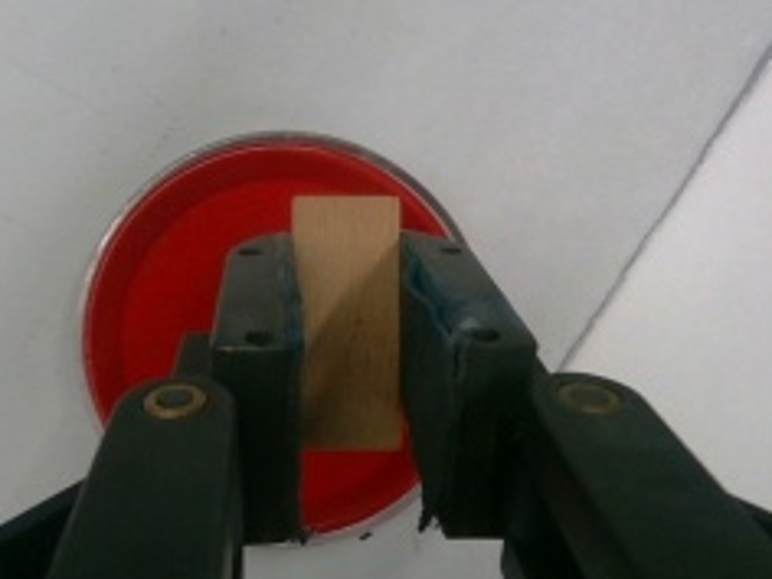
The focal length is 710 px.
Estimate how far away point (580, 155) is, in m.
0.145
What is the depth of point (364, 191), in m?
0.135
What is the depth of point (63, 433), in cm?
15.3
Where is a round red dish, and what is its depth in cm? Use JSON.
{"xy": [217, 201], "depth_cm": 13.7}
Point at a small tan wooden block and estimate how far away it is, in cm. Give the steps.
Location: (345, 224)
Opposite edges: (344, 197), (348, 445)
Size in pixels = sqrt((348 - 344)^2 + (445 - 197)^2) = 248 px
Physical size: about 3.5 cm
Distance = focal length * physical size / size in pixels = 710 * 3.5 / 248 = 10.0 cm
